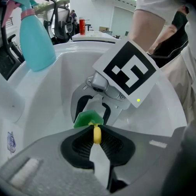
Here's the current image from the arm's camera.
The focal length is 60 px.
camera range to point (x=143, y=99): 7.6 cm
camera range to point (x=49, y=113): 11.1 cm
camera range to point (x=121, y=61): 6.5 cm
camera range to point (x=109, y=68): 7.3 cm
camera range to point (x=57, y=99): 14.5 cm
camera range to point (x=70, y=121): 18.6 cm
